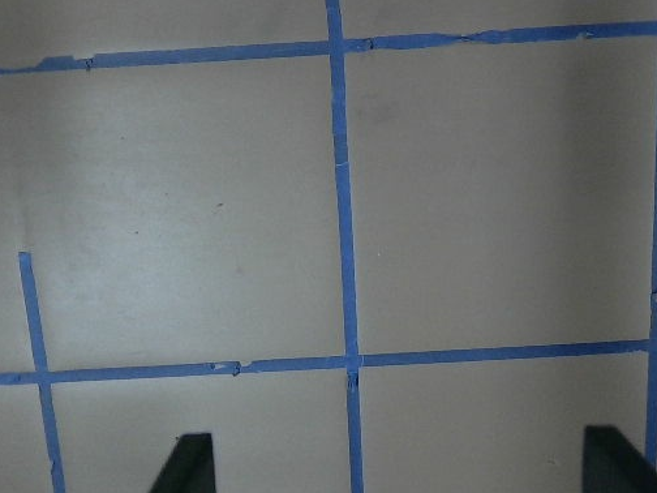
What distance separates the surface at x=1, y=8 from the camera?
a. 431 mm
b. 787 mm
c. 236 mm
a.
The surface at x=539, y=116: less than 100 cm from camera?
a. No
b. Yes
b.
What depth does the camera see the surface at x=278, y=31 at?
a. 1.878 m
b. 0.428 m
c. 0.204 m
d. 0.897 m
b.
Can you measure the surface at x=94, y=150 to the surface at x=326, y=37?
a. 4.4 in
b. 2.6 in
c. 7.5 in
c.
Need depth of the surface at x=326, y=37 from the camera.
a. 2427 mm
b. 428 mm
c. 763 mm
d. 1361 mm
b.
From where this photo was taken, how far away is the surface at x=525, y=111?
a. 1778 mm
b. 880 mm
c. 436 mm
c.
